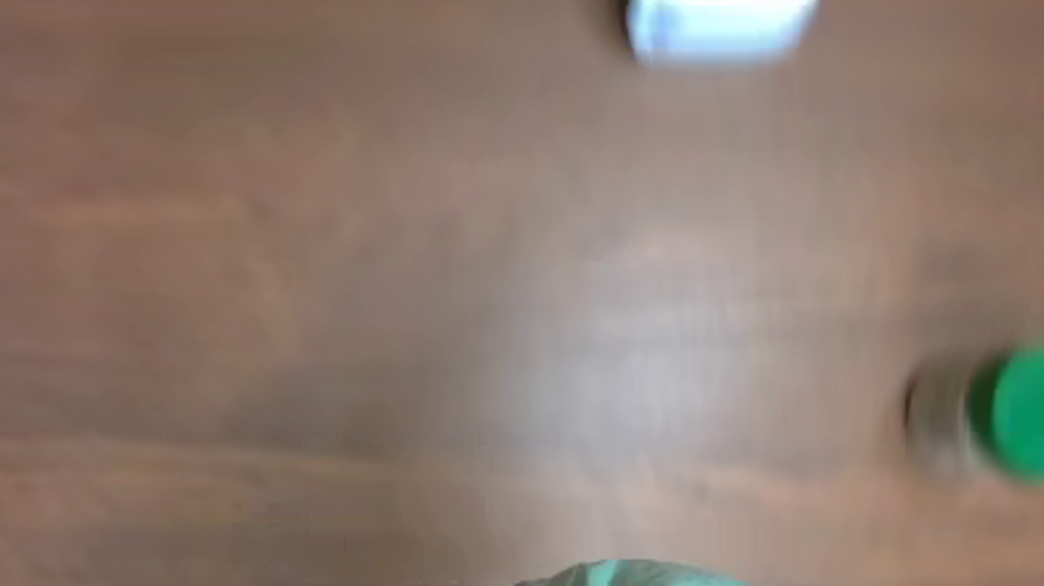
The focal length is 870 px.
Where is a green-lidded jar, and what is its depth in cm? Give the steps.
Location: (1010, 408)
Edges: (1014, 350), (1014, 478)
Span in the image = 478 − 350 = 128 px
Physical span ≈ 5.9 cm
Depth = focal length × physical span / span in the image = 870 × 5.9 / 128 = 40.1 cm
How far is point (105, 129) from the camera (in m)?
0.41
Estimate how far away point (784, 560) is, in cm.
46.2
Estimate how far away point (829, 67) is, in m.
0.48
